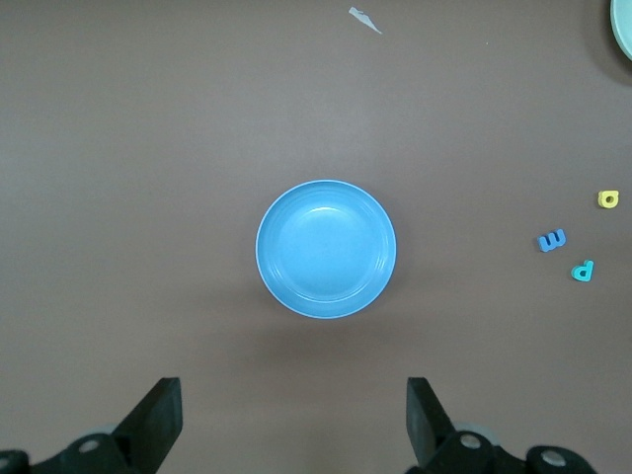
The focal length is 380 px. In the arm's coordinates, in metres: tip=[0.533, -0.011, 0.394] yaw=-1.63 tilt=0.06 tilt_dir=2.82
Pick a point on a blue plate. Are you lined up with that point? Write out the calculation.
Blue plate: at (326, 236)
Going straight down, the gripper lands at: (316, 244)
Offset right in the image ~ 0.015 m
Offset up in the image ~ 0.012 m
Image right, in the arm's axes = (cos(yaw), sin(yaw)) = (cos(-1.63), sin(-1.63)) = (-0.059, -0.998)
Image up, in the arm's axes = (-sin(yaw), cos(yaw)) = (0.998, -0.059)
Move = offset right * image right + offset up * image up = 0.015 * (-0.059, -0.998) + 0.012 * (0.998, -0.059) = (0.011, -0.016) m
Target = tip + move = (0.533, -0.011) + (0.011, -0.016) = (0.544, -0.027) m
Length of the move = sqrt(0.011**2 + (-0.016)**2) = 0.019 m
Lined up (within 0.02 m)? 0.019 < 0.02, so yes
